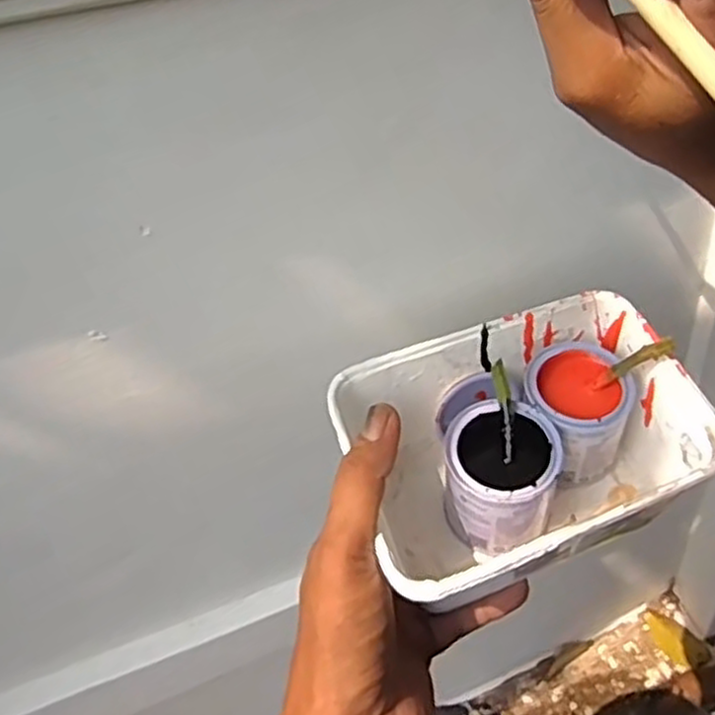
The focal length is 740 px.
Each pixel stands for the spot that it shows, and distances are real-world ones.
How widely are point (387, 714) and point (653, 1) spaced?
28.2 centimetres

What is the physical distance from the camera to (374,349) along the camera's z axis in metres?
0.493

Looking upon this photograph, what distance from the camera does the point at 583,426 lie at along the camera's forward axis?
367mm

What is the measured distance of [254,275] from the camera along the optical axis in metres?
0.420

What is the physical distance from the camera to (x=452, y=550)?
392 mm

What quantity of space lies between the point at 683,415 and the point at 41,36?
336 mm

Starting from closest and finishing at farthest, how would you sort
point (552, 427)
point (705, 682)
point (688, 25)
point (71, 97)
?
point (688, 25)
point (71, 97)
point (552, 427)
point (705, 682)

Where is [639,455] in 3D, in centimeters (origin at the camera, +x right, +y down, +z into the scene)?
(15.8, 5.4, 40.7)

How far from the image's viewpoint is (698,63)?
18.5cm

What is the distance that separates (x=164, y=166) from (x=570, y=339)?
0.233 m

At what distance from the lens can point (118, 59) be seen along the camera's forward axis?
312 mm

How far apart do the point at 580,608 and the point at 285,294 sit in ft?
2.391

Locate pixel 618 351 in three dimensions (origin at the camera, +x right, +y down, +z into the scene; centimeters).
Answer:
(14.6, -0.4, 40.0)

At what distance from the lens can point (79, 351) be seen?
1.356 ft

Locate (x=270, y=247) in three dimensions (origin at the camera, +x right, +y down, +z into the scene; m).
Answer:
(-0.047, -0.062, 0.409)

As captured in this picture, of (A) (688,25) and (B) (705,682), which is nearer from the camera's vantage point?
(A) (688,25)

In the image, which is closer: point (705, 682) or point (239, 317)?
point (239, 317)

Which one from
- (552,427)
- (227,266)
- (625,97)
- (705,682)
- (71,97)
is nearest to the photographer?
(625,97)

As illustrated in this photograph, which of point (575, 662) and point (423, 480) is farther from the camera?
point (575, 662)

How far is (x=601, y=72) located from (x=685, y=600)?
899mm

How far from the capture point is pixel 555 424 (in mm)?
369

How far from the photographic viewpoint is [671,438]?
0.379 metres

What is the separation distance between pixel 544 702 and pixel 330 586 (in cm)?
73.5
